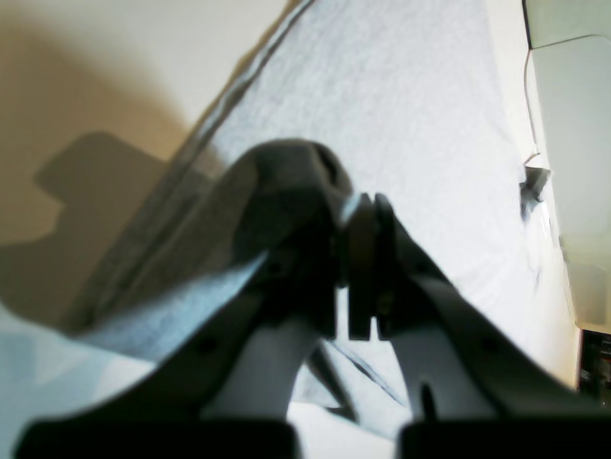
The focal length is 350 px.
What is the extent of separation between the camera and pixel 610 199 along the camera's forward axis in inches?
20.67

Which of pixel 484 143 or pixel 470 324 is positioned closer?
pixel 470 324

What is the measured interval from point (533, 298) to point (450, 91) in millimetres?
408

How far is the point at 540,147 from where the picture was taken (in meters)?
0.491

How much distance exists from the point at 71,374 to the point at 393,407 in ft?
0.631

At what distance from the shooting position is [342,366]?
0.631 ft

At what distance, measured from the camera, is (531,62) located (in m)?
0.414

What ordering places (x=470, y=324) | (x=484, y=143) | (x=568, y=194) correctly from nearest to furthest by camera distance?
(x=470, y=324) < (x=484, y=143) < (x=568, y=194)

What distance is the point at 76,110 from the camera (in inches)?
4.27

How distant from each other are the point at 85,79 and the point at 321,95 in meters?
0.098

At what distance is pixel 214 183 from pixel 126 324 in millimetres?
54

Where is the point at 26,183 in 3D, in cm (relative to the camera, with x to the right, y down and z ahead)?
(-7.3, -1.2, 10.1)

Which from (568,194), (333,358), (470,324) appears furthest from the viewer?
(568,194)

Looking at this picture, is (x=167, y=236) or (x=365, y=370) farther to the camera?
(x=365, y=370)

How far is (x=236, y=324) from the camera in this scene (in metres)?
0.070

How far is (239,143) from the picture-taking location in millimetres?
140

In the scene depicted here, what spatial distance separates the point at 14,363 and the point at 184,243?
54mm

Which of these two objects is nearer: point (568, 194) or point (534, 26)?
point (534, 26)

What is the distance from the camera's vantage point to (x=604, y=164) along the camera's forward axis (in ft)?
1.577

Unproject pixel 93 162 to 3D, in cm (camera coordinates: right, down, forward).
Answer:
(-6.2, -2.0, 11.1)

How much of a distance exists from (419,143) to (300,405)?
18.6 cm

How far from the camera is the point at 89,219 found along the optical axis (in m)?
0.111

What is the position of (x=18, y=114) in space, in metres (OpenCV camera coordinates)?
(-0.074, -0.030, 0.100)
